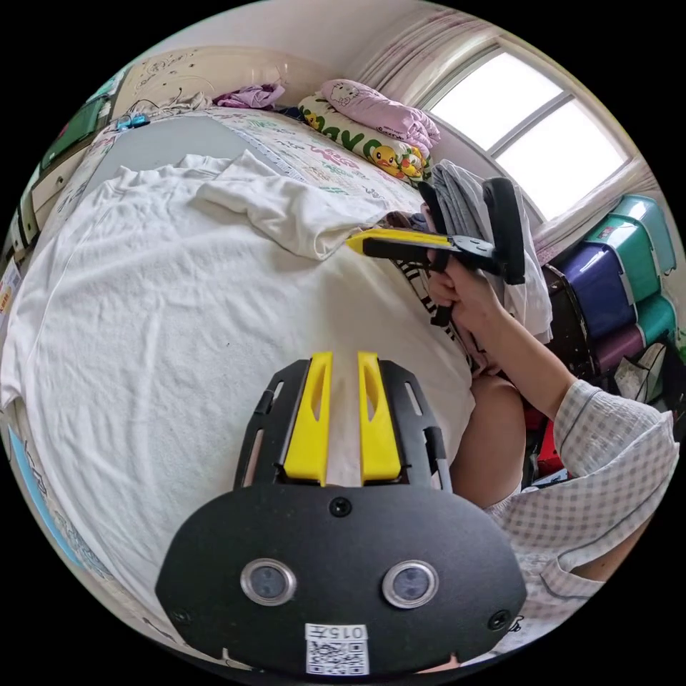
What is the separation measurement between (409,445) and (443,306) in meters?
0.213

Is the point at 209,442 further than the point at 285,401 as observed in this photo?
Yes

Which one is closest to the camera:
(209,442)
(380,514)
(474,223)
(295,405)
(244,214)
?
(380,514)

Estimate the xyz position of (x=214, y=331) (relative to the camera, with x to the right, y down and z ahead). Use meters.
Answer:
(-0.110, -0.015, 0.146)

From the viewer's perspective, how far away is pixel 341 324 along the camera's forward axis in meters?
0.215

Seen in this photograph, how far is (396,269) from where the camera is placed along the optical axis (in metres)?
0.325

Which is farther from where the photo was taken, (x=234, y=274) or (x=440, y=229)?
(x=440, y=229)

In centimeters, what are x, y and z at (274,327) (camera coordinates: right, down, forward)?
(-6.5, -1.9, 17.5)

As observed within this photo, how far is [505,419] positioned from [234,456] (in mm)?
407

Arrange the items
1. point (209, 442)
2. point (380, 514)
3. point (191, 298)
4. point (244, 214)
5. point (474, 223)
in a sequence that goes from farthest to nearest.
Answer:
1. point (474, 223)
2. point (244, 214)
3. point (191, 298)
4. point (209, 442)
5. point (380, 514)

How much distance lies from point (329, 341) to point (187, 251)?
0.587ft

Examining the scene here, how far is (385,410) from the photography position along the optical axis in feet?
0.270

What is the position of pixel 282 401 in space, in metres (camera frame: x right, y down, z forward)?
(-0.028, 0.023, 0.085)

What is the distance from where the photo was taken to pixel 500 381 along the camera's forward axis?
32.4 centimetres

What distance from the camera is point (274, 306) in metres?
0.183

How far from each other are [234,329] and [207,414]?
0.241ft

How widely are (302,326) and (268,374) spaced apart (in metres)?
0.059

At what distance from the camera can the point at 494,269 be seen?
0.165 metres

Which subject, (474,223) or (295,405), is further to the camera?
(474,223)

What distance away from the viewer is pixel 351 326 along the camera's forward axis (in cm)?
22.2

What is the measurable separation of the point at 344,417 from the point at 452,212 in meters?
0.395

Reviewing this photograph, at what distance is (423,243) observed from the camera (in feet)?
0.588

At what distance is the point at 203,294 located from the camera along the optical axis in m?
0.151
